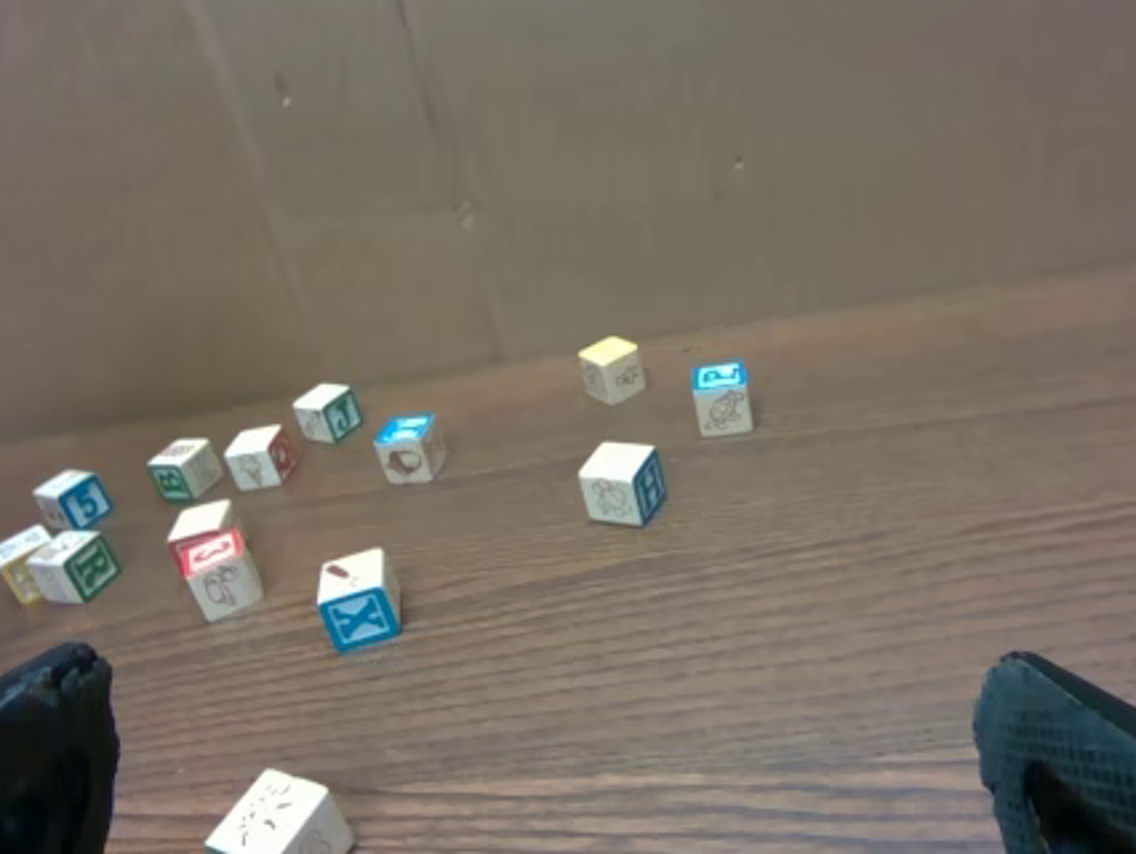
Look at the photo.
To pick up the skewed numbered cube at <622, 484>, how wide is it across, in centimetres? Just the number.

4.2

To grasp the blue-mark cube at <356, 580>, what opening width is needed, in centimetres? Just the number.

3.6

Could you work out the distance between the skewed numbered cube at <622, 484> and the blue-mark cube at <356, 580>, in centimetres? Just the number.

13.3

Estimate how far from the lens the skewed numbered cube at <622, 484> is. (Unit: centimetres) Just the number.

42.3

